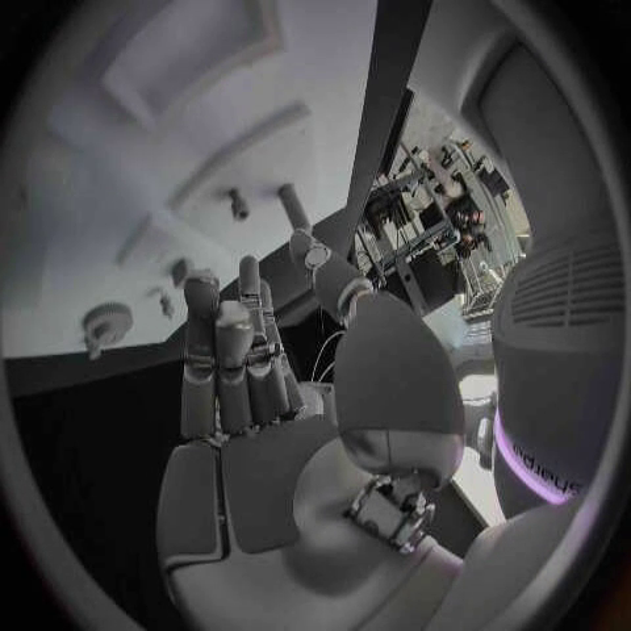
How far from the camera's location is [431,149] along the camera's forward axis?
4.667ft

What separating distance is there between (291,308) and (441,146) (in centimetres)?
236.5

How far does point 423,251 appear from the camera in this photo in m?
1.057

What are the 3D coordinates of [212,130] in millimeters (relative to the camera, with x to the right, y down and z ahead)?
(-56, -84, 71)

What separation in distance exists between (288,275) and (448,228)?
1.222 meters

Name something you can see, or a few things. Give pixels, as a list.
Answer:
- board [93,224]
- gear [105,325]

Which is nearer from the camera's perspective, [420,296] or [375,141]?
[375,141]

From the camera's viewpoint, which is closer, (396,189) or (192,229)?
(192,229)

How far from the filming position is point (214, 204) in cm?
11.8

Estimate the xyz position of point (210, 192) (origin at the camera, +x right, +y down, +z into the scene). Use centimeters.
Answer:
(-7.3, -7.2, 10.6)

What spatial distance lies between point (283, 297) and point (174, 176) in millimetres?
502

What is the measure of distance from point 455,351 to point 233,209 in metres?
4.045

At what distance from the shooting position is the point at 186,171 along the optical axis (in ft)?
0.268

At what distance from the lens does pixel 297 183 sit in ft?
0.497

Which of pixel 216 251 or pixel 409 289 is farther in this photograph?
pixel 409 289

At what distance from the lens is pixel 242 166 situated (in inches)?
4.07

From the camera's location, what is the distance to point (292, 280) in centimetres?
46.5

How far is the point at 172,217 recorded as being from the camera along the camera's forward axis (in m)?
0.102
